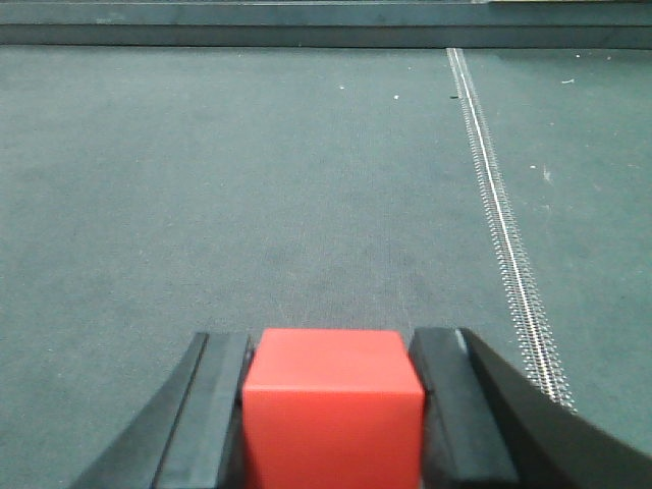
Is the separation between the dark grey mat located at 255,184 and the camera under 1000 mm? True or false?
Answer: true
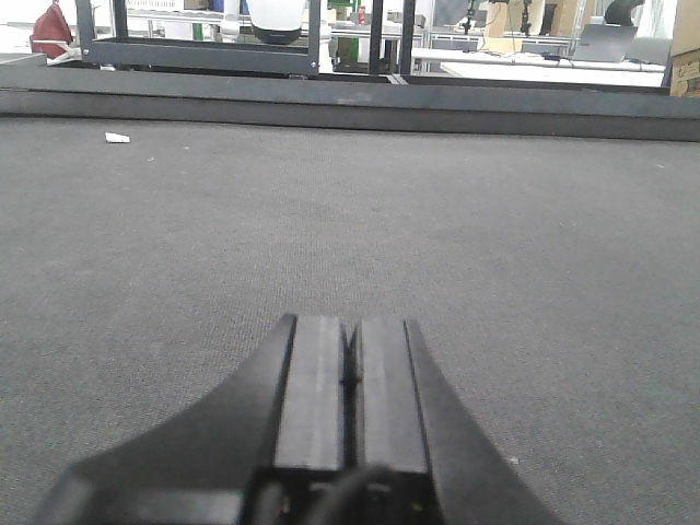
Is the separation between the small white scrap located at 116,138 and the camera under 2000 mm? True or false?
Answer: true
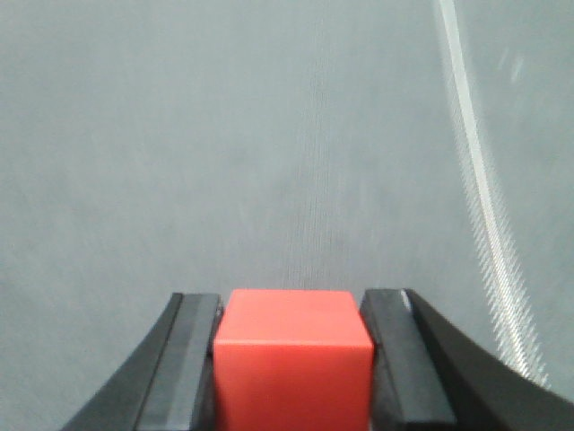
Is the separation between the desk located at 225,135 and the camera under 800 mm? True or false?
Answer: true
